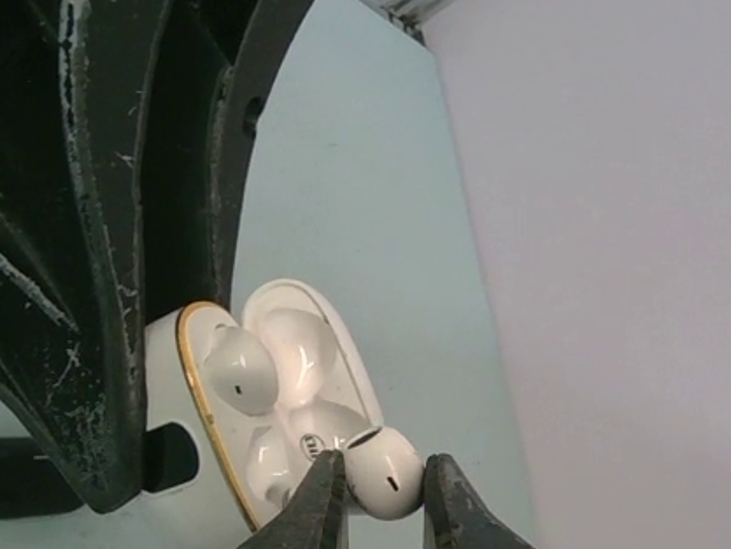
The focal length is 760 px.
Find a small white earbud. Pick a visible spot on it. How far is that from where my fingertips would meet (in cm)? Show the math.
Where the fingertips would meet: pixel (386, 469), depth ≈ 14.9 cm
Small white earbud: pixel (381, 460), depth ≈ 14.0 cm
Ahead = object depth - fingertip depth = 14.0 - 14.9 = -0.9 cm
Right of the fingertips ≈ -0.1 cm
Down from the fingertips ≈ -0.3 cm
Straight-line distance = √(ahead² + right² + down²) = √((-0.9)² + (-0.1)² + (-0.3)²) = 1.0 cm
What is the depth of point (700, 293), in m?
0.71
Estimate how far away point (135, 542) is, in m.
0.42
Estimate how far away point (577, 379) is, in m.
0.78
